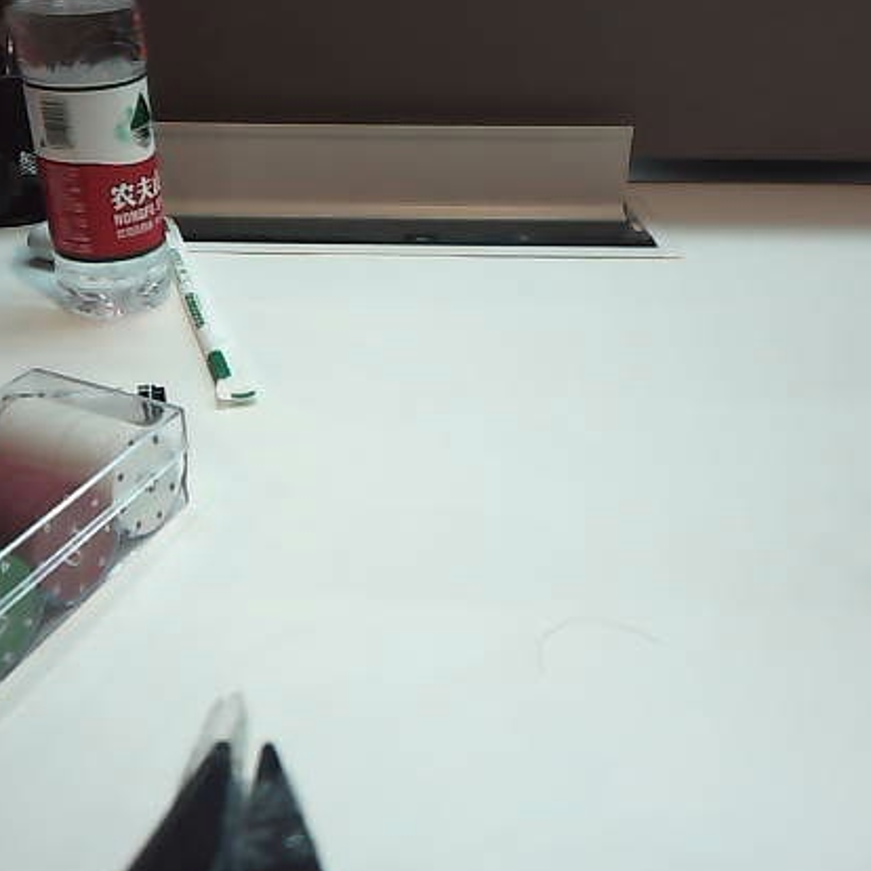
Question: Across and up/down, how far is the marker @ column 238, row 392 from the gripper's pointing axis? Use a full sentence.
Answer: To line the gripper up with the marker @ column 238, row 392 in its own frame, it should move 3.9 cm left and 13.5 cm down.

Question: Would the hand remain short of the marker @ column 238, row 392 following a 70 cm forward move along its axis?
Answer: Nope

